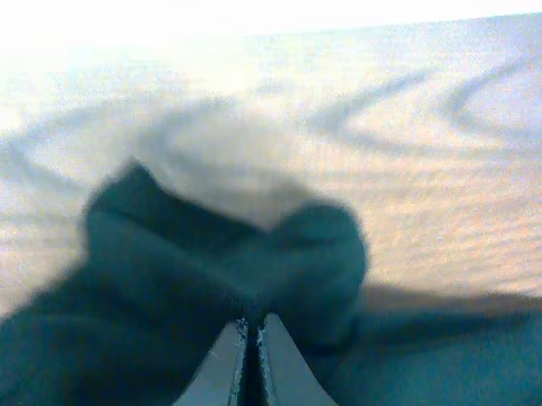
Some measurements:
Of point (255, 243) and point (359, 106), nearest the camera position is point (255, 243).
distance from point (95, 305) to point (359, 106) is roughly 20.1 centimetres
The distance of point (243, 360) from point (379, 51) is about 26.9 centimetres.
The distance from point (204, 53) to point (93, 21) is 8.1 centimetres.
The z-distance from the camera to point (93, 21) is 24.8 centimetres.
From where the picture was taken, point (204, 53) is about 25.9 centimetres away.
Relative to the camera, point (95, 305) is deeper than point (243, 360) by 9.9 centimetres.
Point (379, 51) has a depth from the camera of 28.1 centimetres.
